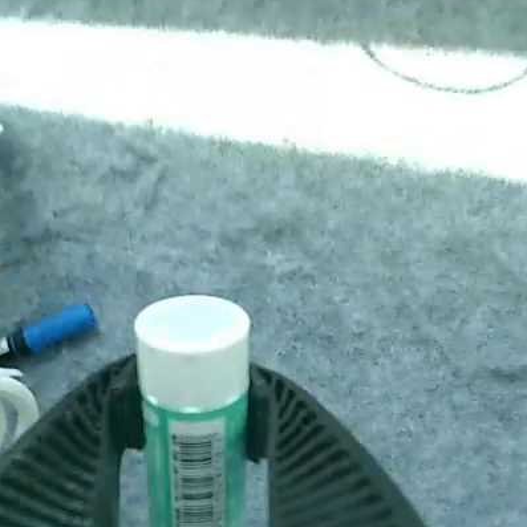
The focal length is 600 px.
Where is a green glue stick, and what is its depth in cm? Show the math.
Location: (191, 336)
Opposite edges: (146, 438), (244, 438)
Span in the image = 244 - 146 = 98 px
Actual span ≈ 1.9 cm
Depth = focal length · actual span / span in the image = 600 · 1.9 / 98 = 11.6 cm
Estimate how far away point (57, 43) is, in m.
0.243
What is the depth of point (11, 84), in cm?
24.2
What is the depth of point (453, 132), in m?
0.227
